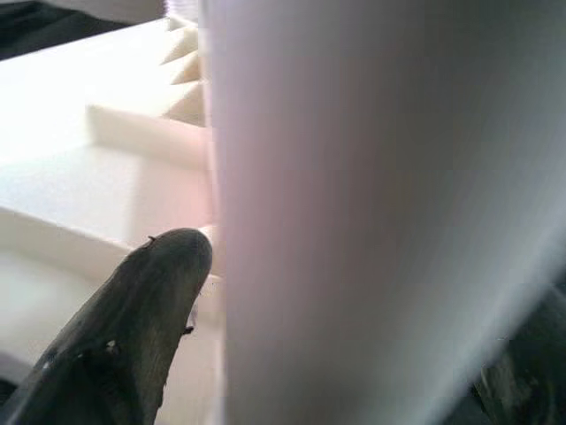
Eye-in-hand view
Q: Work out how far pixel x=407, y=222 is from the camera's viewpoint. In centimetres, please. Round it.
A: 6 centimetres
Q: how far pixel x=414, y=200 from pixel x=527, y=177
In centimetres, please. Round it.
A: 2 centimetres
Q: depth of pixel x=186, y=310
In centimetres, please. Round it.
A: 8 centimetres
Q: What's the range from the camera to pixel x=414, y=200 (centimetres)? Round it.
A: 6 centimetres
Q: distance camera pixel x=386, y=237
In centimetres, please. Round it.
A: 6 centimetres
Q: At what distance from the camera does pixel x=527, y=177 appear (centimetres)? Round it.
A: 6 centimetres
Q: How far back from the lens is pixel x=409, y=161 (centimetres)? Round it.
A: 6 centimetres
